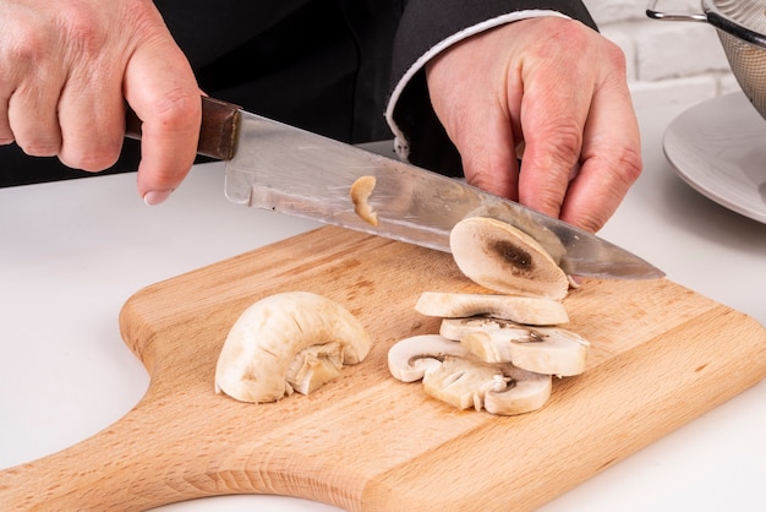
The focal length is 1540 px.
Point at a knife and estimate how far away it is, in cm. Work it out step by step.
Location: (394, 192)
Endpoints: (130, 119), (662, 273)
Size in the image = √((662 − 130)² + (273 − 119)²) = 554 px
Real size ≈ 23.5 cm
Distance = focal length × real size ÷ size in the image = 1540 × 23.5 ÷ 554 = 65.3 cm
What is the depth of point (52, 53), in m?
0.602
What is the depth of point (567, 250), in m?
0.656
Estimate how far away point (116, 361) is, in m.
0.641
